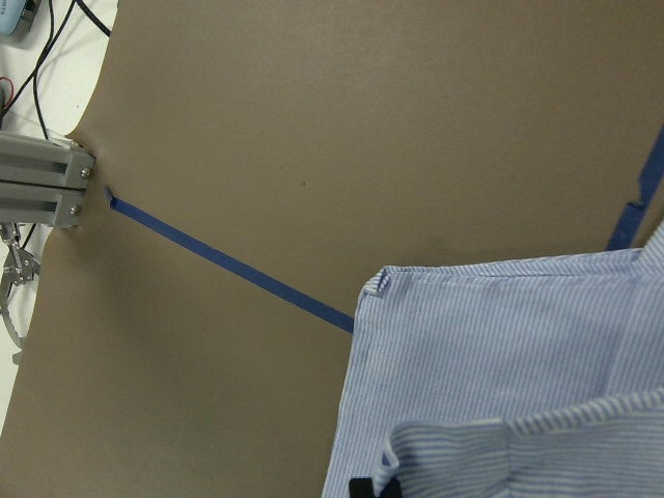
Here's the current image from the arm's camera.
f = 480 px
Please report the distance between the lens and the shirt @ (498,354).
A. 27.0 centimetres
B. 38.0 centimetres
A.
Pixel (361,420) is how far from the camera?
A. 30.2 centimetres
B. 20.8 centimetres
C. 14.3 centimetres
A.
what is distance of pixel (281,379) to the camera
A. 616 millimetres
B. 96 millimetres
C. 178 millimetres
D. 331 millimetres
D.
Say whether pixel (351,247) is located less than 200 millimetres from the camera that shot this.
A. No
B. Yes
A.
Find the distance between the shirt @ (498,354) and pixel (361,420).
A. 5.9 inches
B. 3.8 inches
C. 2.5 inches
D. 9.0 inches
B.
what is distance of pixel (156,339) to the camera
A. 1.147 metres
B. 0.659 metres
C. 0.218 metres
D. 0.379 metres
D.
